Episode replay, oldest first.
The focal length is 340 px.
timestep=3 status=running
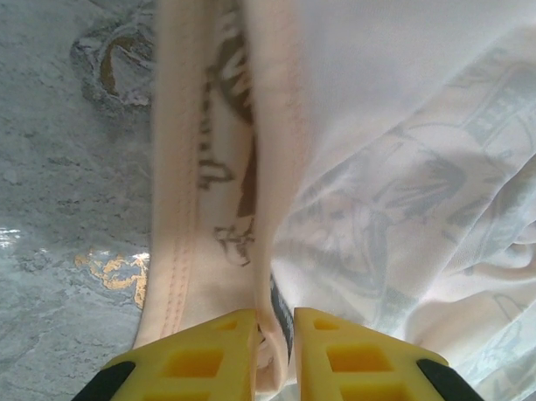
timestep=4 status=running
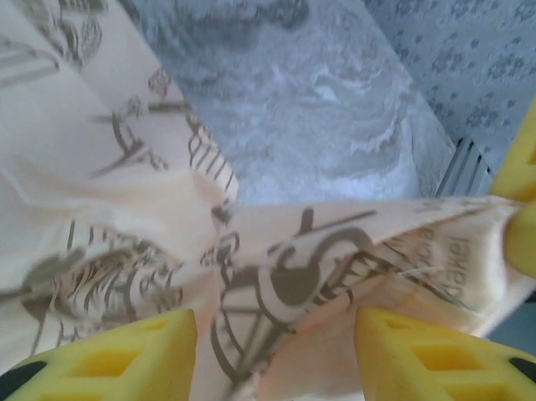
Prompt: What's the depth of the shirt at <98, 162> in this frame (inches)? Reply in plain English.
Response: The distance from the camera to the shirt at <98, 162> is 8.1 inches.

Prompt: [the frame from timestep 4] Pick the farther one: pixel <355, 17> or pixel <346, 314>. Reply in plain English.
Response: Of pixel <355, 17> and pixel <346, 314>, the camera is farther from pixel <355, 17>.

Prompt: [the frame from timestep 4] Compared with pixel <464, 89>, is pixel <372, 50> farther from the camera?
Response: no

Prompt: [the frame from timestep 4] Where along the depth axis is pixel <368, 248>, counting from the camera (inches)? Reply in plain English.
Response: The distance from the camera to pixel <368, 248> comes out to 2.9 inches.

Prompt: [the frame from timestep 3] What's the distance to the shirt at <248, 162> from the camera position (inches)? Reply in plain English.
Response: The shirt at <248, 162> sits 4.1 inches from the camera.

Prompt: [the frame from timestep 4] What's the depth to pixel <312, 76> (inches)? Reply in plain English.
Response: The distance from the camera to pixel <312, 76> is 15.1 inches.

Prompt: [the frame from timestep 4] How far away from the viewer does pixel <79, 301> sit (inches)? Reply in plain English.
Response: The estimated depth of pixel <79, 301> from the camera is 6.7 inches.

